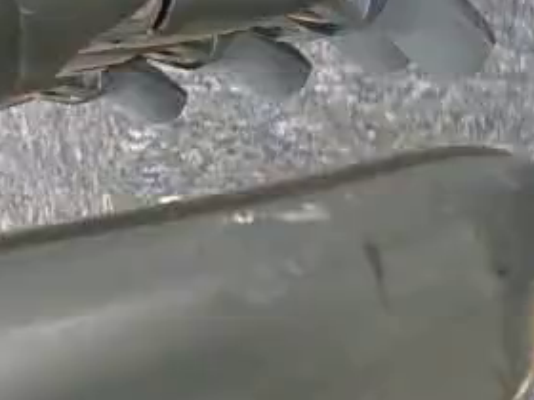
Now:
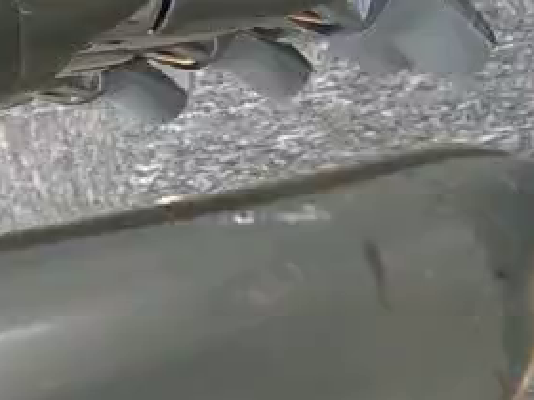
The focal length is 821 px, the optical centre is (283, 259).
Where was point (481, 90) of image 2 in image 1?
[487, 106]
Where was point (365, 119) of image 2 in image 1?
[366, 117]
